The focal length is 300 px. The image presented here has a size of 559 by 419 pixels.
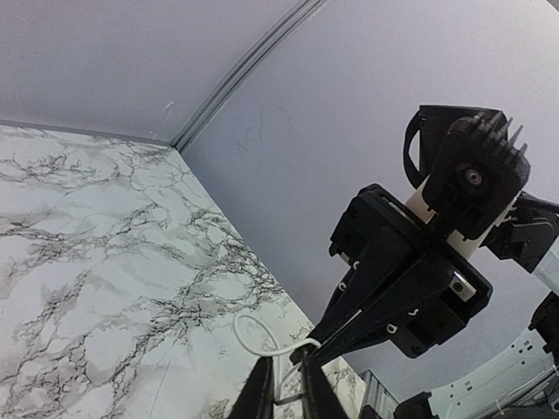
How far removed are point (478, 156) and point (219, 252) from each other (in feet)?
1.56

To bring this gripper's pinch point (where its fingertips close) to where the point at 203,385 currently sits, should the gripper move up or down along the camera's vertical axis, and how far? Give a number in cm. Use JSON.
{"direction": "down", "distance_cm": 14.7}

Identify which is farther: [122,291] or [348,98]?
[348,98]

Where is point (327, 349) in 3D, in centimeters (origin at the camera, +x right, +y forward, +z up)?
(1.8, 11.5, -5.7)

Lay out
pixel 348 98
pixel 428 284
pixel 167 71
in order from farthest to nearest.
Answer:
pixel 348 98, pixel 167 71, pixel 428 284

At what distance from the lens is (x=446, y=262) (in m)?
0.14

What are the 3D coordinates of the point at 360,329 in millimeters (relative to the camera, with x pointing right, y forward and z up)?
(33, 119, -50)

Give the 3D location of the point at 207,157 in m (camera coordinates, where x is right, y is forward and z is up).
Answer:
(-0.193, 0.707, 0.144)

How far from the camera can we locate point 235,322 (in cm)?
41.7

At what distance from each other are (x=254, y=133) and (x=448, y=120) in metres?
0.53

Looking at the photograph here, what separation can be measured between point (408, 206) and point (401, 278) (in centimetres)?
5.4

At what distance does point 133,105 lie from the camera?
1.681ft

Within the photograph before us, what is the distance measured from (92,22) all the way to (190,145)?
43.2cm

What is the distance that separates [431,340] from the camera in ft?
0.51

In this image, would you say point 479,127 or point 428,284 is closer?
point 479,127

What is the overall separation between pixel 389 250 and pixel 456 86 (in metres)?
0.54

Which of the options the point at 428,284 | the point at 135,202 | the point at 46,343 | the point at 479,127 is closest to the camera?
the point at 479,127

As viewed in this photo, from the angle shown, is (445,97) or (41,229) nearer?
(41,229)

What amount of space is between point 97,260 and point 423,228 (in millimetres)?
347

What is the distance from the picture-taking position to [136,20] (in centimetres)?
36.3

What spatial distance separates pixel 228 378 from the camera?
0.33 meters

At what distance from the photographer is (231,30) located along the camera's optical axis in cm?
52.9

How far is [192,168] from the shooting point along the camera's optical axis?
2.379 feet

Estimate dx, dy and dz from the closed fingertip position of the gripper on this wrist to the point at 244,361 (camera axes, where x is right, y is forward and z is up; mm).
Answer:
(-57, 281, -151)

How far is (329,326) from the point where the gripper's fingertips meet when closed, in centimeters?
3.3

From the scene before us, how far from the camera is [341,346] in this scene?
0.12 meters

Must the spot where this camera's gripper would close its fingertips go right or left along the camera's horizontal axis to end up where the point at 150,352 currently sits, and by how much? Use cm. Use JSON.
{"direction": "left", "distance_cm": 15.0}
